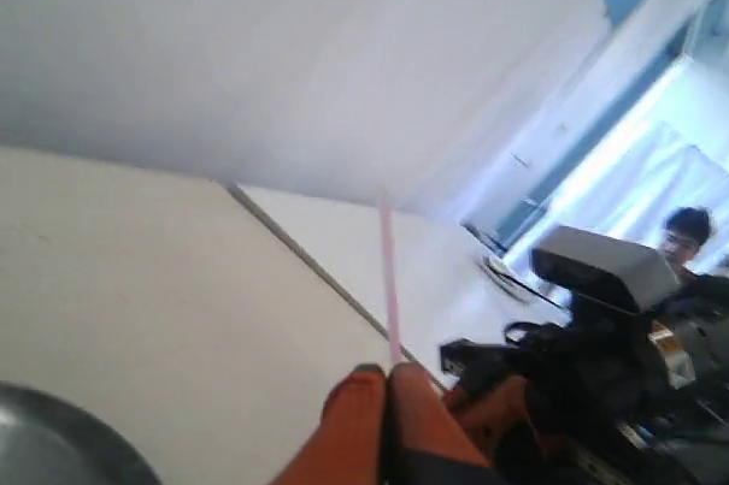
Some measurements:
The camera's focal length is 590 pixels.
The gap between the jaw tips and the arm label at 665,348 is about 251 millimetres.
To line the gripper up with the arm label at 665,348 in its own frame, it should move 149 millimetres right and 91 millimetres down.
